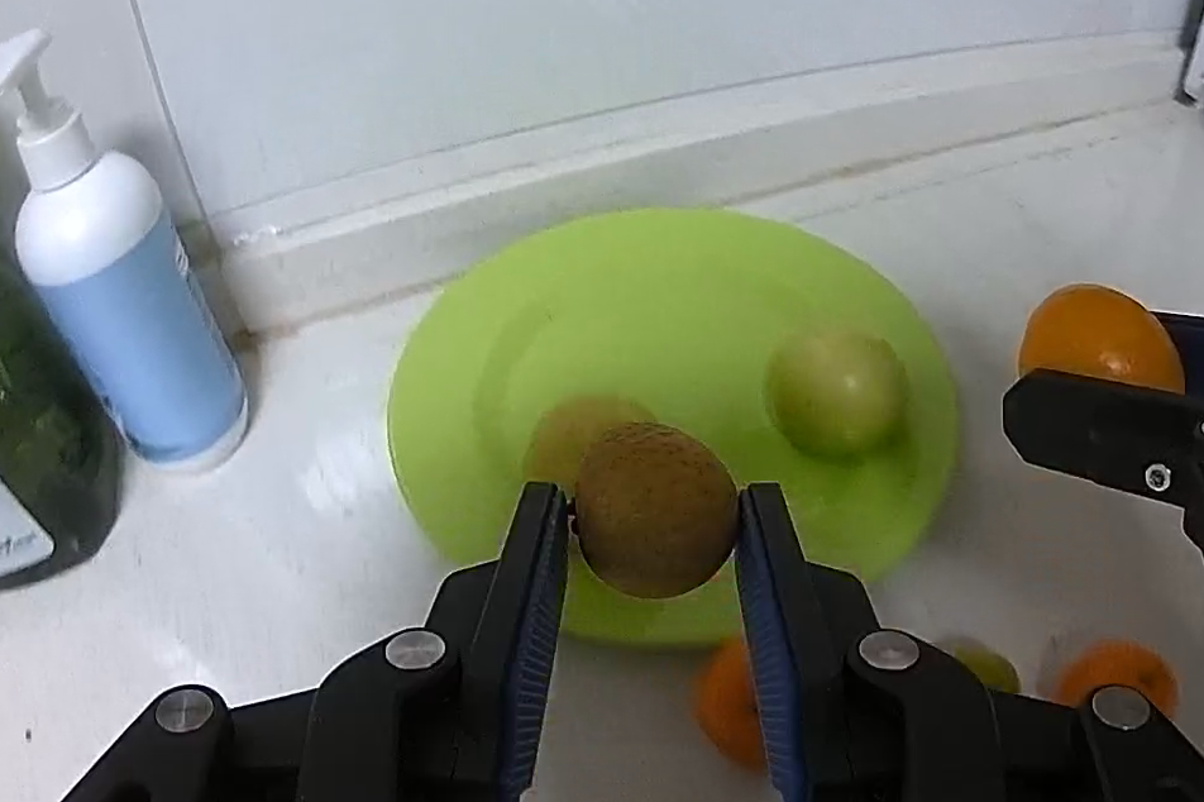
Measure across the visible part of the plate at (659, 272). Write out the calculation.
Actual size ≈ 22.1 cm
Opposite edges: (394, 378), (955, 401)
Size in the image = √((955 − 394)² + (401 − 378)²) = 561 px
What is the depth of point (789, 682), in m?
0.077
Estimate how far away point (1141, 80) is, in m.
0.517
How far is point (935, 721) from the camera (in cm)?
6.5
